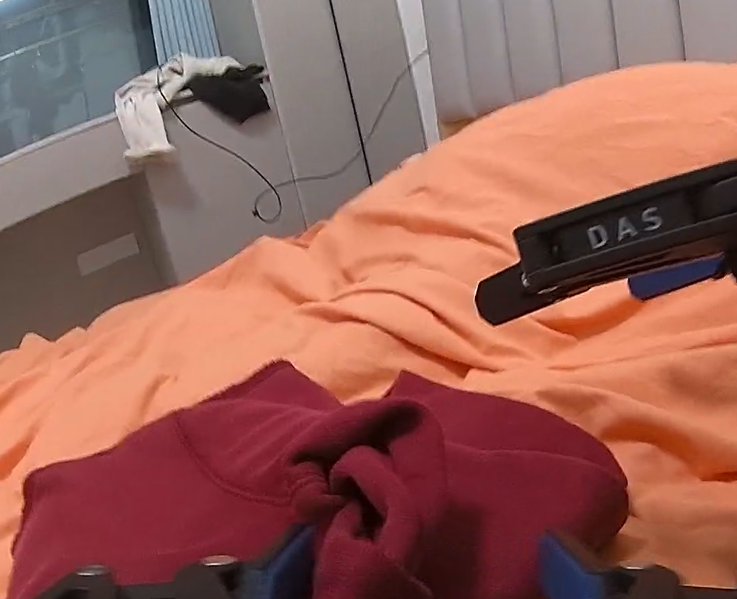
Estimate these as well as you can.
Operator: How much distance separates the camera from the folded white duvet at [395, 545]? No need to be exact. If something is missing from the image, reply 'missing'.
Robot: missing
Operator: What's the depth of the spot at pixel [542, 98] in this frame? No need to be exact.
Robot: Approximately 65 cm.
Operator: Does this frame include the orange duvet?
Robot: Yes.
